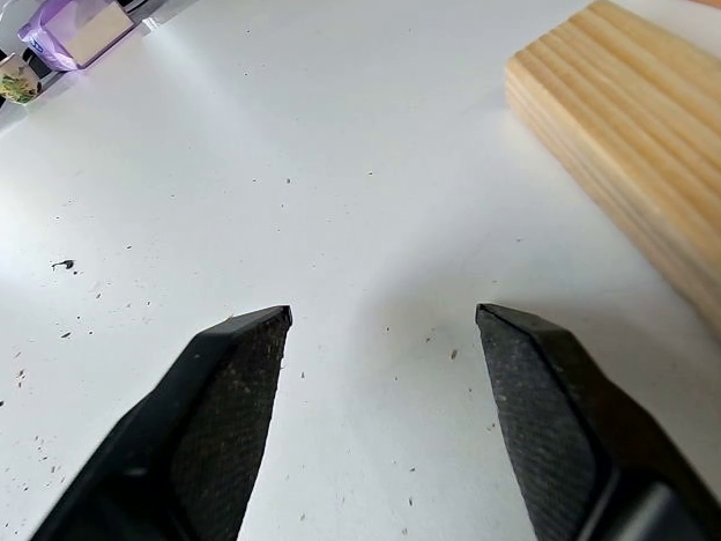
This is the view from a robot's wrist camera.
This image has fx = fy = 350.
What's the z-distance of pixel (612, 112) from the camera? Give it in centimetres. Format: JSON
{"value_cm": 9.9}
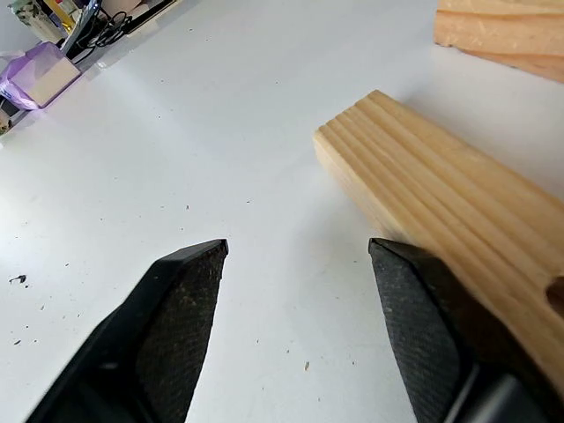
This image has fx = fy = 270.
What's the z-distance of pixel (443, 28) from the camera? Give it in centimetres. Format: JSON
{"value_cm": 14.8}
